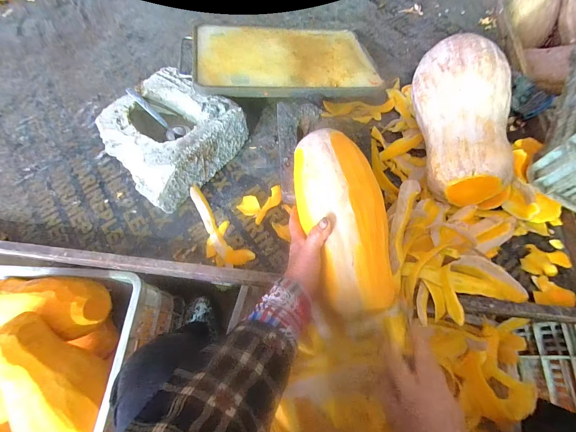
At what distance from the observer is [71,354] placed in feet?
1.672

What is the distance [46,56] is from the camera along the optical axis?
89.8cm

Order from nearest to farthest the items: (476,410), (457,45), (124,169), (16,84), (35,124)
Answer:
(476,410) → (457,45) → (124,169) → (35,124) → (16,84)

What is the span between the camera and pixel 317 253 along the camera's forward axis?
399 millimetres

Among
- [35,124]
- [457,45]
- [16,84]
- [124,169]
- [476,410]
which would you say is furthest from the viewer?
[16,84]

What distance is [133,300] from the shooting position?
56.7 centimetres

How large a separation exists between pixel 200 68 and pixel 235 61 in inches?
3.42

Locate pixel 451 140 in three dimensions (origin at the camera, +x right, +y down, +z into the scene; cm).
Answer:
(29.4, -13.6, 49.5)

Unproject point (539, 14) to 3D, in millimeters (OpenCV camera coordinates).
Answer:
(775, -621, 851)

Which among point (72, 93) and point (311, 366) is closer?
point (311, 366)

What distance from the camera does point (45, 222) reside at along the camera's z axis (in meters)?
0.600

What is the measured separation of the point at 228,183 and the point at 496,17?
0.959 m

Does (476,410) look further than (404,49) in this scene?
No

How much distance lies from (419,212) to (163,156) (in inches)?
19.73

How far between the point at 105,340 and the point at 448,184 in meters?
0.787

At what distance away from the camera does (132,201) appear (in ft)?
1.998

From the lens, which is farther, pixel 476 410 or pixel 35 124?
pixel 35 124

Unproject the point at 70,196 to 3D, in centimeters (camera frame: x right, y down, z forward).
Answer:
(-48.9, -4.5, 62.3)

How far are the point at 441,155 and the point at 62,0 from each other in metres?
1.460

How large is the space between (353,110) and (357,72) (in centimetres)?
9.1

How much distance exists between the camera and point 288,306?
0.370 m

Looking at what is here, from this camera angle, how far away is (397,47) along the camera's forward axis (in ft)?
2.688

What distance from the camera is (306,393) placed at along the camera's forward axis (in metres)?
0.522
